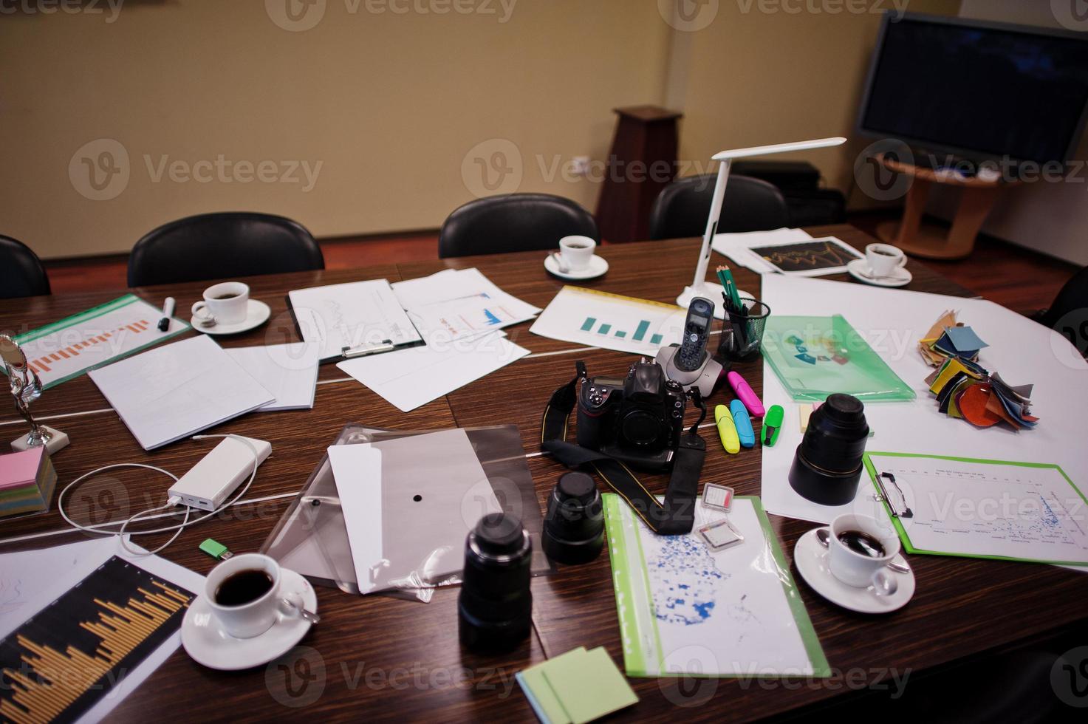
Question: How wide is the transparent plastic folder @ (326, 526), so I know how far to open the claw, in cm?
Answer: I'd estimate 23.3 cm.

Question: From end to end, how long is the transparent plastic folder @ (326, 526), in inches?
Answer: I'd guess 14.4 in.

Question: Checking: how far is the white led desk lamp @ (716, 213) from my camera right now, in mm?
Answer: 1464 mm or so.

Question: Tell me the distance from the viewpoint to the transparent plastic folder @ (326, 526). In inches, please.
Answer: Maybe 39.8 in.

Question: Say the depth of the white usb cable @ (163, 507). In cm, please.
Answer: That's 103.2 cm.

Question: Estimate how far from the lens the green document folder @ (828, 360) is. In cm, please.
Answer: The depth is 140.3 cm.

